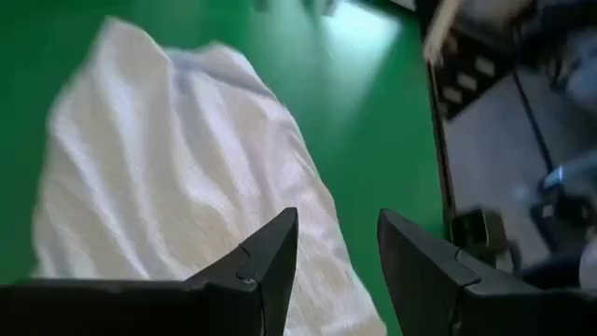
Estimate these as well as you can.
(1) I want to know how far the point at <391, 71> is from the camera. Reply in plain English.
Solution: Relative to the camera, the point at <391, 71> sits at a depth of 44.9 cm.
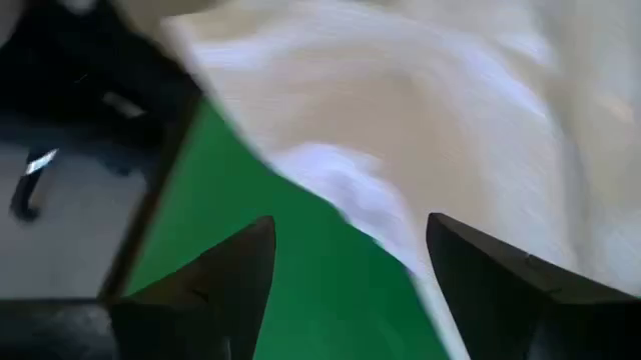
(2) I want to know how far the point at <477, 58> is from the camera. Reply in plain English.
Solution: Relative to the camera, the point at <477, 58> sits at a depth of 22.7 cm.
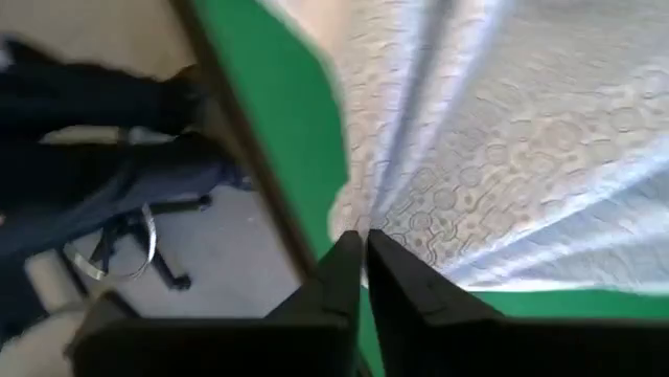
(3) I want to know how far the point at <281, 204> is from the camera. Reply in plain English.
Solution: Relative to the camera, the point at <281, 204> sits at a depth of 20.0 cm.
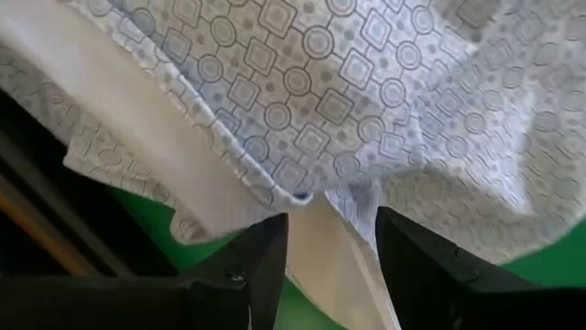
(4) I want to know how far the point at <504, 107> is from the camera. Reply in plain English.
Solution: Relative to the camera, the point at <504, 107> sits at a depth of 11.6 cm.
